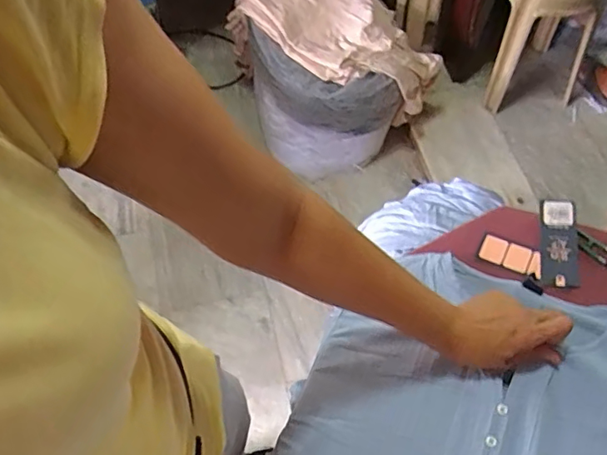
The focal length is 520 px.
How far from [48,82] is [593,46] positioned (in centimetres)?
203.2

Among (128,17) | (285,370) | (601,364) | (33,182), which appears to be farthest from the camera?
(285,370)

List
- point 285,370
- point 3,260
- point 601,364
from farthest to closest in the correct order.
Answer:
point 285,370 → point 601,364 → point 3,260

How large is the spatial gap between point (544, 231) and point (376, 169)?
3.656ft

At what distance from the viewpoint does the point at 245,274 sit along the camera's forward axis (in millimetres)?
1575

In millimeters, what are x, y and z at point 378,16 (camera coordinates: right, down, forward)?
(229, -623, 1595)

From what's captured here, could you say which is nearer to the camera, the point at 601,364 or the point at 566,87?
the point at 601,364

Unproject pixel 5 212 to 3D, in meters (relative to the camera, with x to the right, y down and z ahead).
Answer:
(-0.119, -0.005, 0.232)

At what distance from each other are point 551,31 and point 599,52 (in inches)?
12.93

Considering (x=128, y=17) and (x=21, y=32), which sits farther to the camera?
(x=128, y=17)

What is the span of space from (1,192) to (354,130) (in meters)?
1.46

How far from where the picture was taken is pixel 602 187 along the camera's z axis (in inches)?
62.17

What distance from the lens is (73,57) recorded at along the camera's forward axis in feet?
0.81

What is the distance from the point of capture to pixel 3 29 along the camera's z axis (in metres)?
0.22

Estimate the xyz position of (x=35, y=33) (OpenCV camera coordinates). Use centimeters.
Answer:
(-10.4, -7.5, 23.1)

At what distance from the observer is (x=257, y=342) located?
4.834 feet

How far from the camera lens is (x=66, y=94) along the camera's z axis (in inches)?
9.82

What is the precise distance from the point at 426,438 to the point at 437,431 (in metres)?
0.01

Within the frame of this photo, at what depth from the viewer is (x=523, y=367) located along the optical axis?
517 millimetres

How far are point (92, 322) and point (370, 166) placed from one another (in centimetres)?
151.6

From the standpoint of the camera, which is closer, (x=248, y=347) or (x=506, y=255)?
(x=506, y=255)

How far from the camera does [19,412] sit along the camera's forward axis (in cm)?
22.4

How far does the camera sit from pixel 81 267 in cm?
25.7
